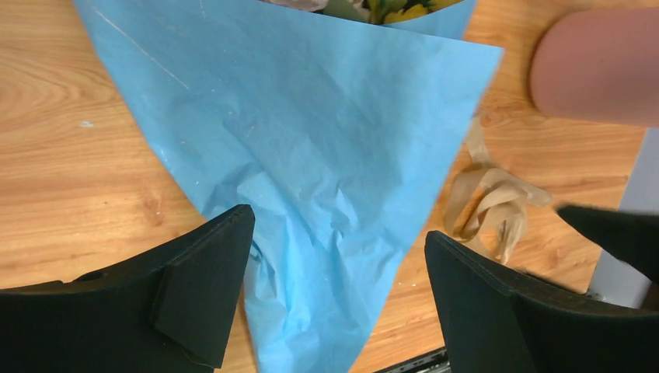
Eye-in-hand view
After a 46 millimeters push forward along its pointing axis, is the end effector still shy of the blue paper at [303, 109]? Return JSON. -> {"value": true}
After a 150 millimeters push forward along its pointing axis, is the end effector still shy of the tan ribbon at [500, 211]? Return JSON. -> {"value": true}
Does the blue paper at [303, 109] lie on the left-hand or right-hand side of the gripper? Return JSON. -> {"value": "left"}
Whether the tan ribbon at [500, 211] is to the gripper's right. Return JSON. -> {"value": true}
